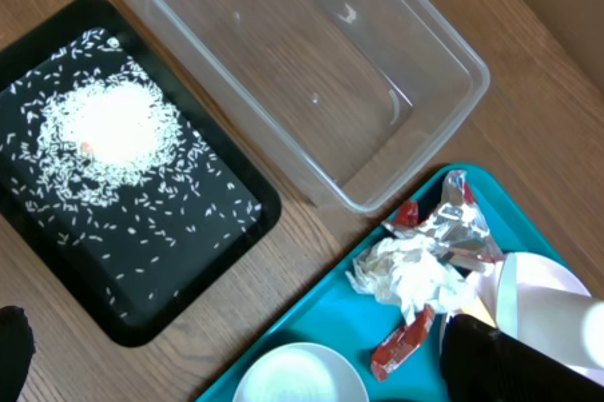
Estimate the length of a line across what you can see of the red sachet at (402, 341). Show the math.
Actual span ≈ 8.1 cm
Endpoints: (373, 372), (433, 311)
Span in pixels = √((433 − 373)² + (372 − 311)²) = 86 px
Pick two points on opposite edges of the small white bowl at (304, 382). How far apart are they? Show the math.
Actual span ≈ 10.5 cm
Endpoints: (242, 379), (360, 379)
Span in pixels = 360 − 242 = 118 px
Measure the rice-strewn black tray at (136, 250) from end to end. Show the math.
Actual span ≈ 27.5 cm
Endpoints: (5, 50), (210, 284)
Span in pixels = √((210 − 5)² + (284 − 50)²) = 311 px
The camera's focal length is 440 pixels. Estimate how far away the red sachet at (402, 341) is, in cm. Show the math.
Distance from the camera = focal length × actual span ÷ span in pixels = 440 × 8.1 ÷ 86 = 41.4 cm
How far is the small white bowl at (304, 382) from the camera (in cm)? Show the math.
Distance from the camera = focal length × actual span ÷ span in pixels = 440 × 10.5 ÷ 118 = 39.2 cm
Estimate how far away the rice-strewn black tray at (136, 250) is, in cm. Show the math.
Distance from the camera = focal length × actual span ÷ span in pixels = 440 × 27.5 ÷ 311 = 38.9 cm
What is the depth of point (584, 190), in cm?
49.3
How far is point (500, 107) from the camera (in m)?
0.492
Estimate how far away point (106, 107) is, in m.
0.414
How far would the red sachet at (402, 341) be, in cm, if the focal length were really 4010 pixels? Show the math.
Distance from the camera = focal length × actual span ÷ span in pixels = 4010 × 8.1 ÷ 86 = 377.7 cm
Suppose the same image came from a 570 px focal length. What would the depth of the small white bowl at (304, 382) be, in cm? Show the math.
Distance from the camera = focal length × actual span ÷ span in pixels = 570 × 10.5 ÷ 118 = 50.7 cm
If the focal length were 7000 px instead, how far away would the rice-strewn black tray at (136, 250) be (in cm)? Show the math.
Distance from the camera = focal length × actual span ÷ span in pixels = 7000 × 27.5 ÷ 311 = 619.0 cm
